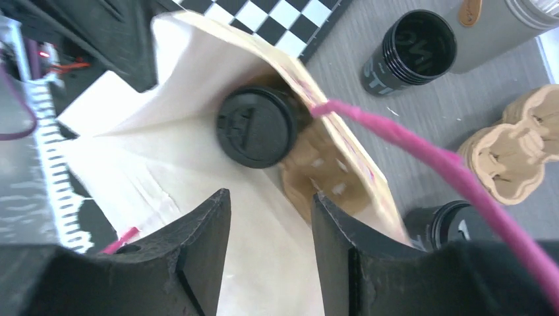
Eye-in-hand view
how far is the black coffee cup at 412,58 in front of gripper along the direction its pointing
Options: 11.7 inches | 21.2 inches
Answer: 11.7 inches
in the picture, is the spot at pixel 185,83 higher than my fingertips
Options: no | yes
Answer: yes
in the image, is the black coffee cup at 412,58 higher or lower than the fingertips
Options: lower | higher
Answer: higher
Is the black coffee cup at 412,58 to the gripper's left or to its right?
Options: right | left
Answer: right
